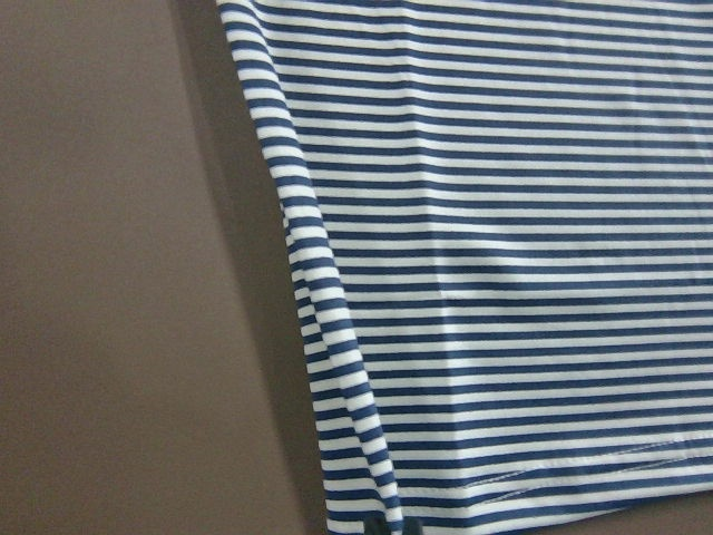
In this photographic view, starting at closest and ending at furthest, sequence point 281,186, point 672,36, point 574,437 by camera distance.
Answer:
point 281,186 < point 574,437 < point 672,36

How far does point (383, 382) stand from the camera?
0.185m

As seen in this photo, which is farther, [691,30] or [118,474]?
[691,30]

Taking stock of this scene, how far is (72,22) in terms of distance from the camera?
6.97 inches

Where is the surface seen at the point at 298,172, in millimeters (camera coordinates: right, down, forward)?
(-19, -32, 168)

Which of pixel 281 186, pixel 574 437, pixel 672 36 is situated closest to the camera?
pixel 281 186

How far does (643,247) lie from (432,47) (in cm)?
11.5

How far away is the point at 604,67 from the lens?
0.213 meters

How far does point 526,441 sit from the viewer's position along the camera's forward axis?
0.629 ft

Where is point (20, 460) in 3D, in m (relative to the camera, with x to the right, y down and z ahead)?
(-0.106, 0.060, 0.163)

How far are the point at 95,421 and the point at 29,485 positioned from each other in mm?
27

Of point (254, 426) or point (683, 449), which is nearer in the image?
point (254, 426)

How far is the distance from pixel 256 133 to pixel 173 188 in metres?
0.035

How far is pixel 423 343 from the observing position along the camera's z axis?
0.616ft

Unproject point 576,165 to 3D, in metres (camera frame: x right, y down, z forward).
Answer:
(0.087, -0.042, 0.206)

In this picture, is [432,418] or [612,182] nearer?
[432,418]

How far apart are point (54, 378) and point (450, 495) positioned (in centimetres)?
14.0

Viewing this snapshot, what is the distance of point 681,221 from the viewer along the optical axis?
0.695 feet

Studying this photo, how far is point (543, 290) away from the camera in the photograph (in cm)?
19.8

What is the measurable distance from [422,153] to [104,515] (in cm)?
16.5

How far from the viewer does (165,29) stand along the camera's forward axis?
0.182 metres

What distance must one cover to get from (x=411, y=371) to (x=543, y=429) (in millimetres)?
55

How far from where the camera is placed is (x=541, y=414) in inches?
7.62
